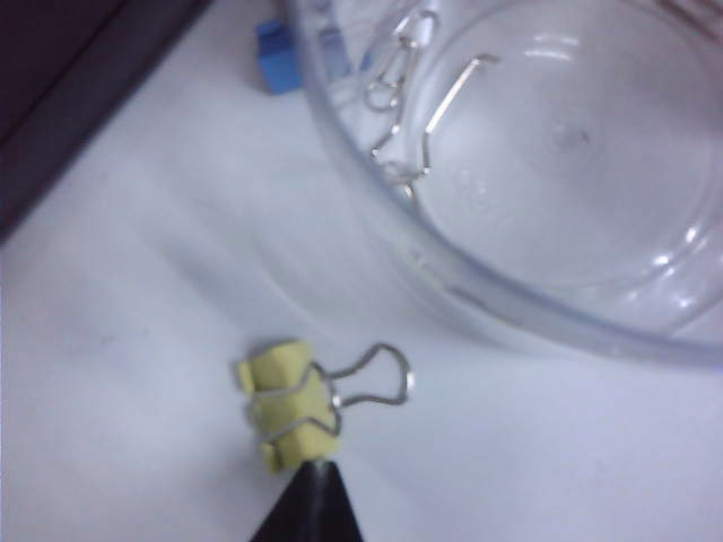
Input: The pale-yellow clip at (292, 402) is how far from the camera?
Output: Seen from the camera, the pale-yellow clip at (292, 402) lies at a depth of 11.7 cm.
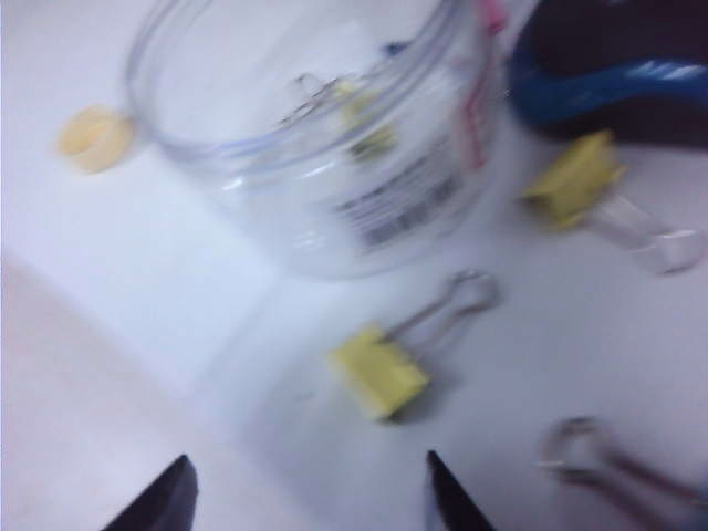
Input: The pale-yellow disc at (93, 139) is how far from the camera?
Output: Seen from the camera, the pale-yellow disc at (93, 139) lies at a depth of 24.9 cm.
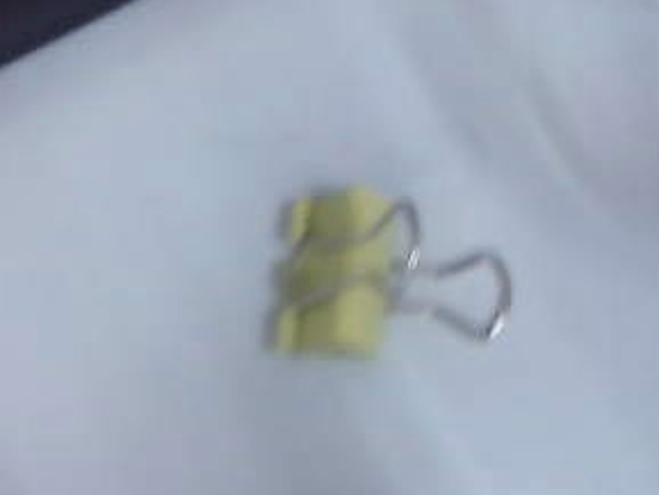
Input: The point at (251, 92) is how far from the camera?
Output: Seen from the camera, the point at (251, 92) lies at a depth of 18.9 cm.
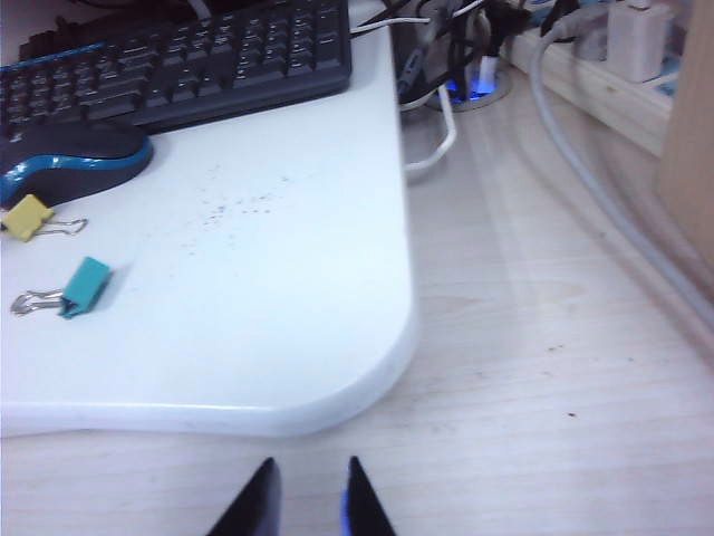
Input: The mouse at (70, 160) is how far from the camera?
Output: Seen from the camera, the mouse at (70, 160) lies at a depth of 29.6 cm.
